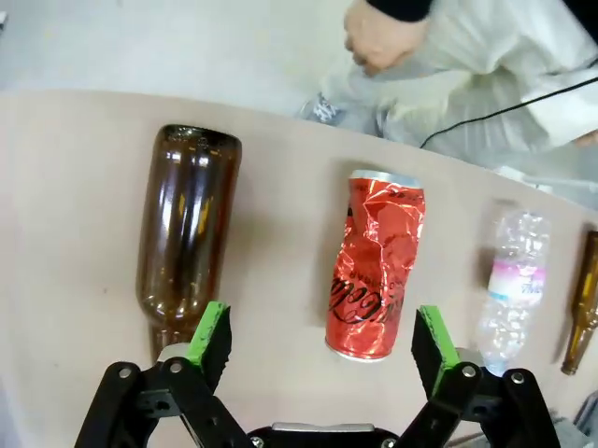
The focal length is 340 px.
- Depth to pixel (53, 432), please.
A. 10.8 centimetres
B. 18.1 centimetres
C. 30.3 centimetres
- B. 18.1 centimetres
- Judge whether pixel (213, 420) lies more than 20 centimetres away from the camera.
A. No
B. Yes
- A. No
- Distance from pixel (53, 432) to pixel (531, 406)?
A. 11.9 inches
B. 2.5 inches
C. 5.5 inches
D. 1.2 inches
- A. 11.9 inches
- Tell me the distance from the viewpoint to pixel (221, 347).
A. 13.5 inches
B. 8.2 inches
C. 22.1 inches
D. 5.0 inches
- D. 5.0 inches
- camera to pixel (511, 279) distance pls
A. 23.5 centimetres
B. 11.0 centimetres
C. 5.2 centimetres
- A. 23.5 centimetres
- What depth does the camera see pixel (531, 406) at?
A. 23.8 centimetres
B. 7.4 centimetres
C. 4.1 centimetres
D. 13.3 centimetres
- B. 7.4 centimetres
